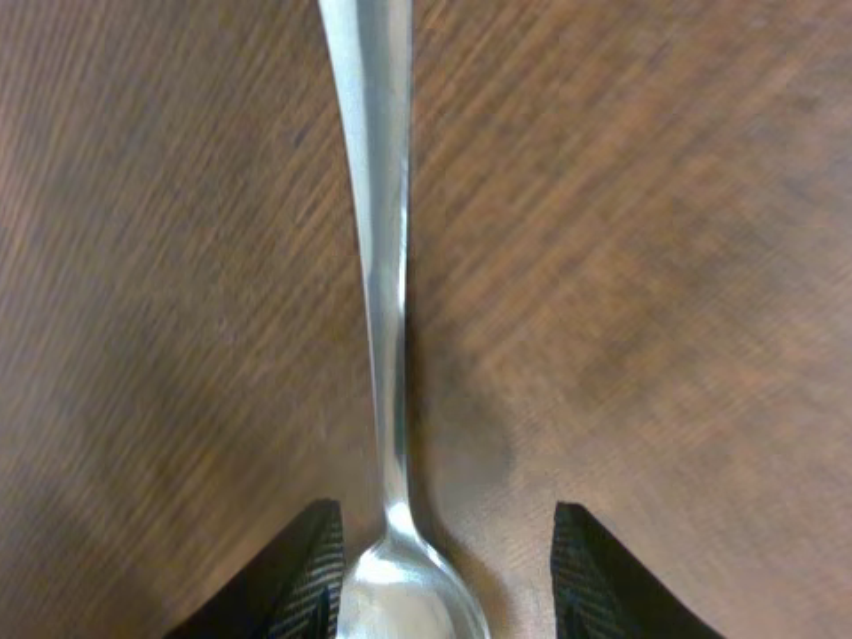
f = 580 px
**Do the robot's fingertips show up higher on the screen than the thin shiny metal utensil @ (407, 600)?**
yes

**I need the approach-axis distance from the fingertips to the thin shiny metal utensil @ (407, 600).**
roughly 0.022 m

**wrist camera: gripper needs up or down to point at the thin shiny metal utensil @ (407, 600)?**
down

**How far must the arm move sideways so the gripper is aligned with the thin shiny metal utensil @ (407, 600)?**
left 0.008 m

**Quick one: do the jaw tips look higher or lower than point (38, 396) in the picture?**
lower

